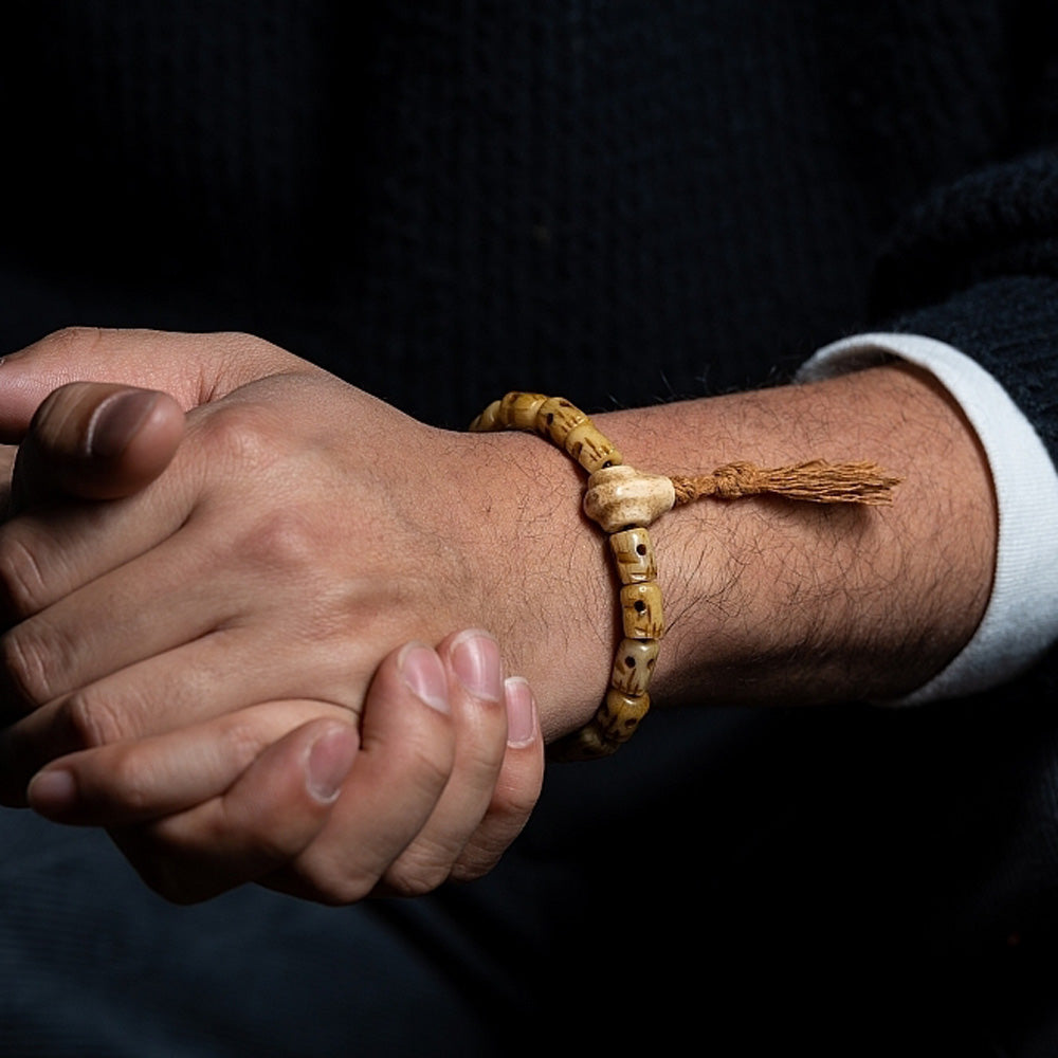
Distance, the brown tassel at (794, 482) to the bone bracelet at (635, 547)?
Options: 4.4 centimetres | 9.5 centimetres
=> 4.4 centimetres
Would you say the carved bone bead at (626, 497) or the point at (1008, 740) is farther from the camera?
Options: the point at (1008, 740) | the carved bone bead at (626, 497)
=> the point at (1008, 740)
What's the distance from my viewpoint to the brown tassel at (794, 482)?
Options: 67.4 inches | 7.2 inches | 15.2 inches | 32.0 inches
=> 15.2 inches
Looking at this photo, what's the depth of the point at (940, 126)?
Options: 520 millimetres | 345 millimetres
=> 520 millimetres
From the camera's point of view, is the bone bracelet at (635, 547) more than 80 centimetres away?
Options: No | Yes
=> No
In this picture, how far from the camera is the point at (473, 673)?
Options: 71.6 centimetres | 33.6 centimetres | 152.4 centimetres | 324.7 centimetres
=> 33.6 centimetres
